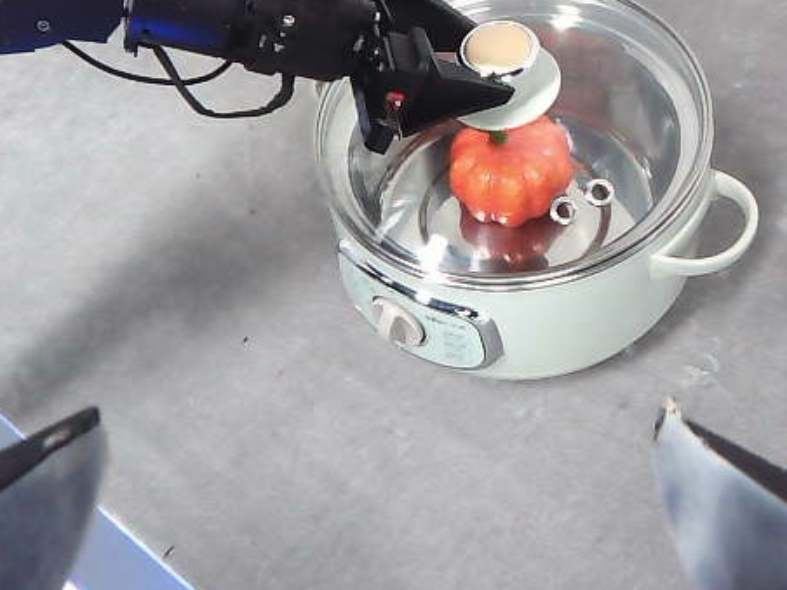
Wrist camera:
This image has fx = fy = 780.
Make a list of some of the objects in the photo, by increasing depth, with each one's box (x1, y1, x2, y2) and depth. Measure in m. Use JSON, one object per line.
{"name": "red pumpkin", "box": [449, 117, 575, 228], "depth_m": 0.506}
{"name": "small white ring", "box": [550, 195, 576, 226], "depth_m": 0.547}
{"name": "small white ring", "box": [583, 178, 615, 207], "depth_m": 0.558}

